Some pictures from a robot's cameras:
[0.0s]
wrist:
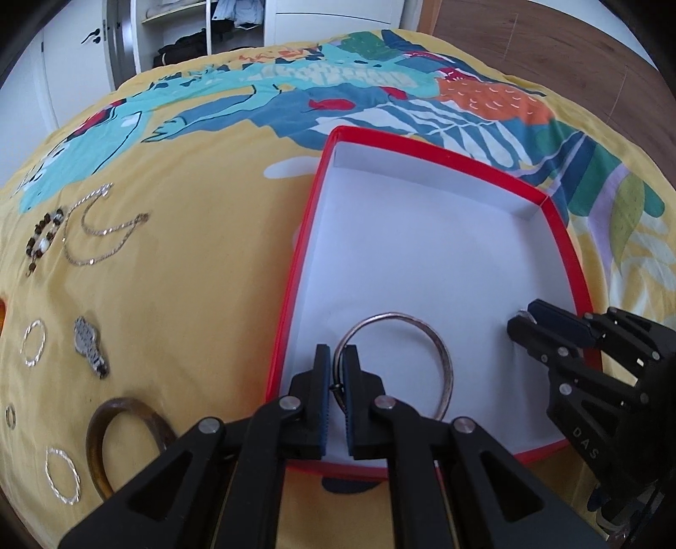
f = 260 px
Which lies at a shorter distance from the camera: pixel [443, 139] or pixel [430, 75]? Pixel [443, 139].
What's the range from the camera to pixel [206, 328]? Approx. 12.0 cm.
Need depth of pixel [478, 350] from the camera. Approx. 13.0 cm.
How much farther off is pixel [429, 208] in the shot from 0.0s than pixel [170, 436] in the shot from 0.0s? Approx. 9.4 cm.
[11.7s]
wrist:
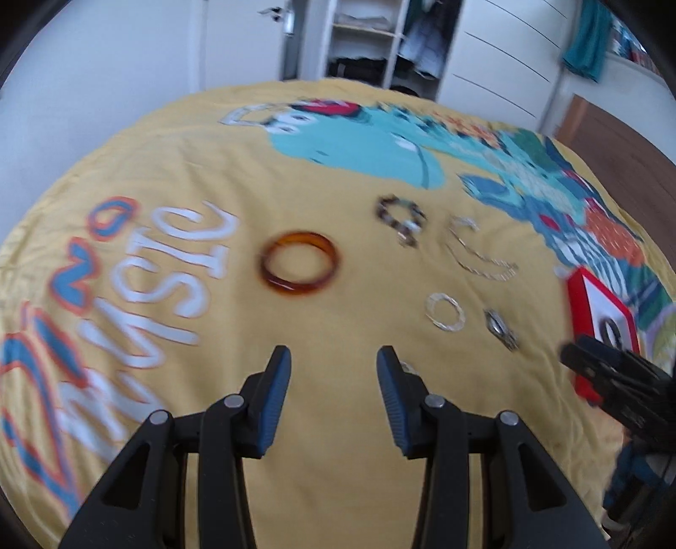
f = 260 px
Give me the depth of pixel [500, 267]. Approx. 28.0 cm.
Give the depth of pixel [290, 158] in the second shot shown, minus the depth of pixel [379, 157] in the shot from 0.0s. 17.9 cm.
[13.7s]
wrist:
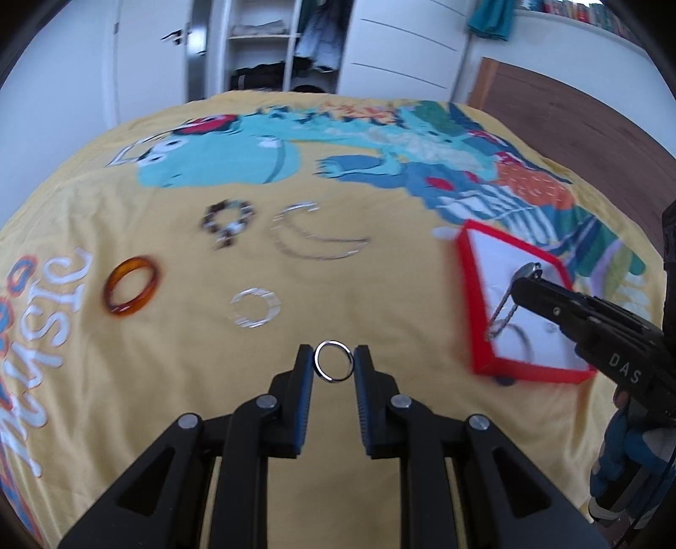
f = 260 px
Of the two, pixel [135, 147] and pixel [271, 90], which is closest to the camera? Pixel [135, 147].
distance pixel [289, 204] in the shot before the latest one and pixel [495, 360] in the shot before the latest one Approx. 27.5 cm.
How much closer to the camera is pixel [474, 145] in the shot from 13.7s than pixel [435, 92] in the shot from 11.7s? 44.2 cm.
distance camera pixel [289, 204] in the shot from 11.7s Approx. 28.8 cm.
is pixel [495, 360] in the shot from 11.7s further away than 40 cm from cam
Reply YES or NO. NO.
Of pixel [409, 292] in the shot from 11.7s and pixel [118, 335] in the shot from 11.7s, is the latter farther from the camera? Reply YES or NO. NO.
